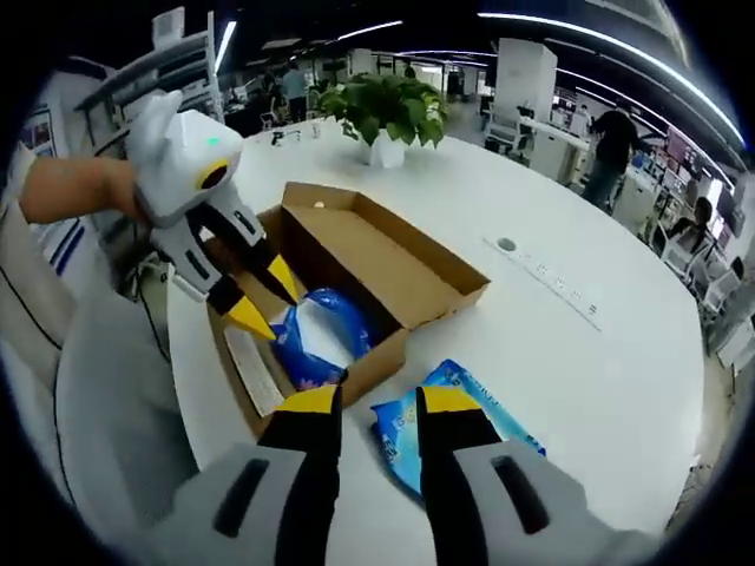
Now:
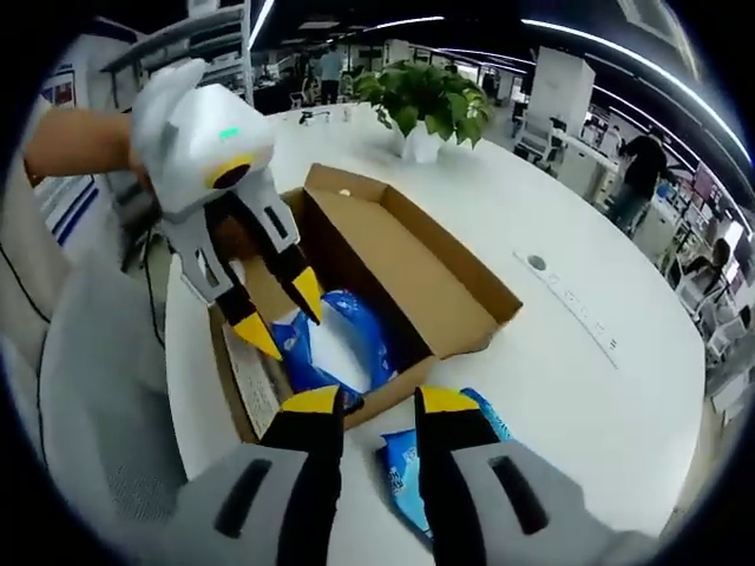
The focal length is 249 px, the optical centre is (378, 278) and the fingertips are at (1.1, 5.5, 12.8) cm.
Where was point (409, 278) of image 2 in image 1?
[381, 271]
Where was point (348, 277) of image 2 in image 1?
[328, 277]
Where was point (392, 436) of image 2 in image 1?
[380, 407]
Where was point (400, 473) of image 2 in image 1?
[392, 440]
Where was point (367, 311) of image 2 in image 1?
[347, 303]
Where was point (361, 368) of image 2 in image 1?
[346, 349]
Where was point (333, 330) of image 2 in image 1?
[318, 321]
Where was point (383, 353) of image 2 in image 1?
[364, 336]
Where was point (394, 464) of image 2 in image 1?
[385, 431]
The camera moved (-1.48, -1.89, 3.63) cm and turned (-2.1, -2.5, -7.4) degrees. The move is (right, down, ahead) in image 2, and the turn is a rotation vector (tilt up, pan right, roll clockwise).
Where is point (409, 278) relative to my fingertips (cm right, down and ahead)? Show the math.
Match in image 1: (381, 271)
Lens distortion: small
With the camera's turn undone = (381, 271) rotated by (2.1, 2.5, 7.4) degrees = (393, 263)
Parallax in x = 393 - 409 = -16 px
Pixels from centre = 393 - 378 = 15 px
Depth = (focal length * move right - pixels from centre * move ahead) / parallax = (249 * (-1.48) - 15 * 3.63) / (-16) = (-368.52 - 54.45) / (-16) = -422.97 / (-16) = 26.4 cm
Right of the camera = (x - centre x) * depth / focal length = (409 - 378) * 26.4 / 249 = 3.3 cm
Down from the camera = (y - centre y) * depth / focal length = (278 - 278) * 26.4 / 249 = 0.0 cm
From the fingertips = (right, down, depth) - fingertips = (3.3, 0.0, 26.4) - (1.1, 5.5, 12.8) = (2.2, -5.5, 13.6) cm
Between the fingers? no
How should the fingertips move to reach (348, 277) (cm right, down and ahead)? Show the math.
Match in image 1: (328, 277)
Lens distortion: small
With the camera's turn undone = (328, 277) rotated by (2.1, 2.5, 7.4) degrees = (340, 262)
Parallax in y = 262 - 277 = -15 px
Pixels from centre = 262 - 278 = -16 px
Depth = (focal length * move down - pixels from centre * move ahead) / parallax = (249 * (-1.89) - (-16) * 3.63) / (-15) = (-470.61 - (-58.08)) / (-15) = -412.53 / (-15) = 27.5 cm
Right of the camera = (x - centre x) * depth / focal length = (348 - 378) * 27.5 / 249 = -3.3 cm
Down from the camera = (y - centre y) * depth / focal length = (277 - 278) * 27.5 / 249 = -0.1 cm
From the fingertips = (right, down, depth) - fingertips = (-3.3, -0.1, 27.5) - (1.1, 5.5, 12.8) = (-4.4, -5.6, 14.7) cm
Between the fingers? no
